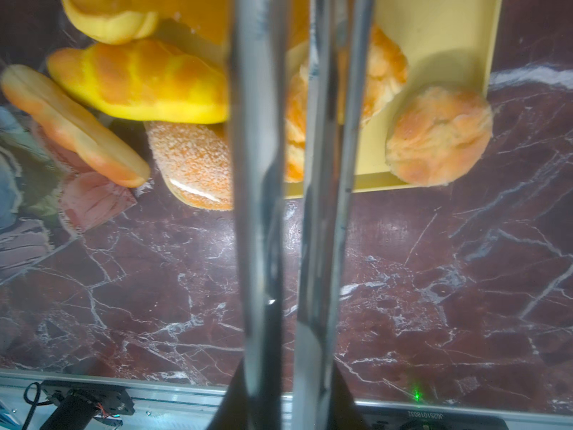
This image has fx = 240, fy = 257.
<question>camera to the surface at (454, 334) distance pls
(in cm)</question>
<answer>28.1 cm</answer>
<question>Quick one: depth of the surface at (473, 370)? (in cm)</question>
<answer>30.1 cm</answer>
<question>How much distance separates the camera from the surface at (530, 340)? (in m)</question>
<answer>0.268 m</answer>
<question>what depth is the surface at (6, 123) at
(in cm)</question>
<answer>18.4 cm</answer>
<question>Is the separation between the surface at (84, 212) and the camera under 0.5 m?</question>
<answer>yes</answer>
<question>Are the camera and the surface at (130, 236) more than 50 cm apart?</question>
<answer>no</answer>
